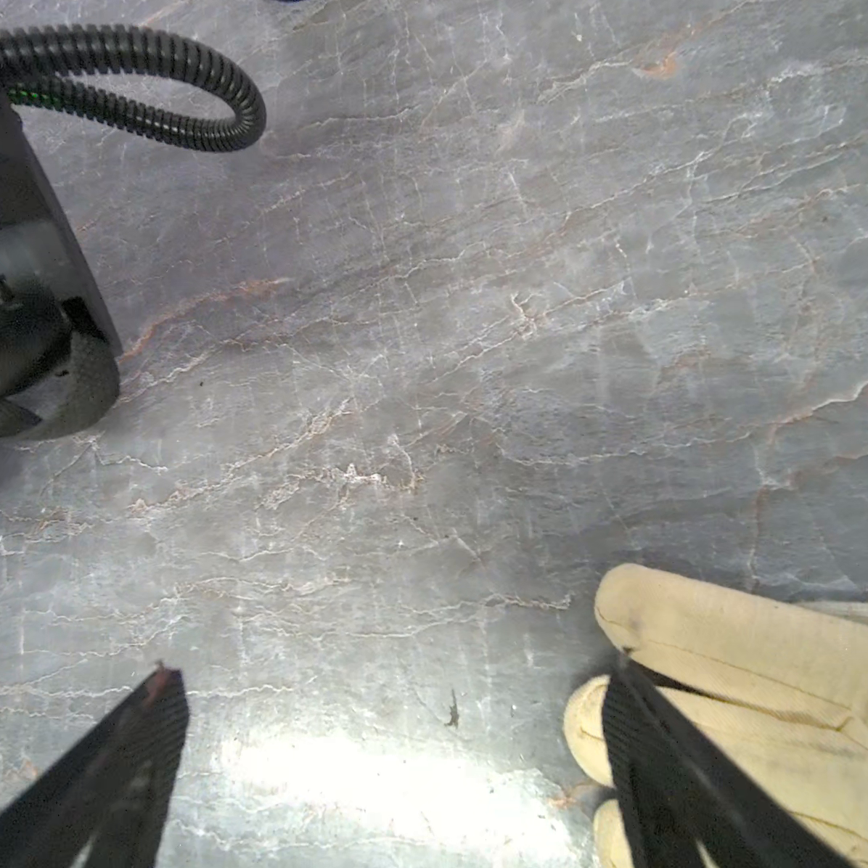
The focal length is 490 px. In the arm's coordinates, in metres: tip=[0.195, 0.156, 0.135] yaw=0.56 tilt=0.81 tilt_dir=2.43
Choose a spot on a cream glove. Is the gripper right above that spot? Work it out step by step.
Cream glove: pixel (821, 678)
Where the gripper would land: (477, 640)
Gap right in the picture ~ 0.116 m
Gap up in the picture ~ -0.007 m
Picture right, in the arm's axes = (cos(yaw), sin(yaw)) = (cos(0.56), sin(0.56)) = (0.847, 0.531)
Picture up, in the arm's axes = (-sin(yaw), cos(yaw)) = (-0.531, 0.847)
Move = gap right * picture right + gap up * picture up = 0.116 * (0.847, 0.531) + (-0.007) * (-0.531, 0.847) = (0.102, 0.056) m
Goal = tip + move = (0.195, 0.156) + (0.102, 0.056) = (0.297, 0.212) m
Distance to move = sqrt(0.102**2 + 0.056**2) = 0.116 m
Lined up (within 0.02 m)? 0.116 >= 0.02, so no
